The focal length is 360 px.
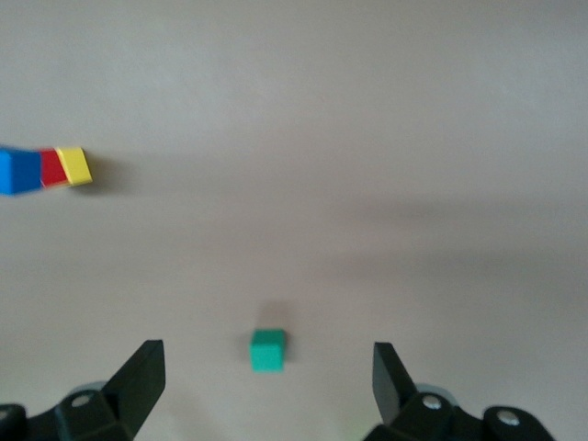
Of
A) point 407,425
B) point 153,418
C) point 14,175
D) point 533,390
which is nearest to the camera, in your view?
point 407,425

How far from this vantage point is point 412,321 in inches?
22.94

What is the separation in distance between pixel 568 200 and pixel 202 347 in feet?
2.051

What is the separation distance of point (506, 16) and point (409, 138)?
0.194 meters

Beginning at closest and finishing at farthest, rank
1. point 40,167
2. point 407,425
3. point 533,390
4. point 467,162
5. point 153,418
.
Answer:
point 407,425 < point 40,167 < point 467,162 < point 533,390 < point 153,418

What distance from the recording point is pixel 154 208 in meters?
0.556

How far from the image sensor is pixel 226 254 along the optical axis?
1.871ft

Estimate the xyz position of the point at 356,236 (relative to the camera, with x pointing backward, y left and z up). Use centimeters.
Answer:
(-55.1, -9.2, -2.3)

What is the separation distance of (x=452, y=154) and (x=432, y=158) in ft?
0.095

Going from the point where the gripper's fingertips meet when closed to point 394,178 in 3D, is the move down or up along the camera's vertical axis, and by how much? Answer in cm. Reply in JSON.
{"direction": "up", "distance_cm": 12.4}

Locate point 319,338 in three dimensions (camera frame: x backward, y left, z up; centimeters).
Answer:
(-60.0, -3.9, -19.7)

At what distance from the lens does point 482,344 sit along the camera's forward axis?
1.924 feet

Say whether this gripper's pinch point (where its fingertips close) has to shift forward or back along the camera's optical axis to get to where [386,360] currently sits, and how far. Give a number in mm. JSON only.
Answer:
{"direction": "back", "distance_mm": 33}

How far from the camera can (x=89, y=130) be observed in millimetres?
531

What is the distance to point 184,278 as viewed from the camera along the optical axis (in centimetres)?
58.5

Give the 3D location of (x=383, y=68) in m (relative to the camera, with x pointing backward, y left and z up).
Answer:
(-0.488, -0.120, 0.212)

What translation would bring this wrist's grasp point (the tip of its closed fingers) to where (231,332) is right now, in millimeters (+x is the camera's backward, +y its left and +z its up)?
(-442, 99, -128)

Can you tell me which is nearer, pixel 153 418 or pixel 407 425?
pixel 407 425

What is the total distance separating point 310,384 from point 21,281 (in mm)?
528

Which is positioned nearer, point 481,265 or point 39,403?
point 481,265

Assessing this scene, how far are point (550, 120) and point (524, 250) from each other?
192 millimetres

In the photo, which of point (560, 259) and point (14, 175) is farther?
point (560, 259)

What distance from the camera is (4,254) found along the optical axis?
1.937 feet

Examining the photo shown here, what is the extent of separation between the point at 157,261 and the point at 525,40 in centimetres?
62.4

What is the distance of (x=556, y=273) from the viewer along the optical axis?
1.802 ft

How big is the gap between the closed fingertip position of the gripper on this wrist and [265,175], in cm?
39.4

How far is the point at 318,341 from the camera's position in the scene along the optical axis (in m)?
0.602
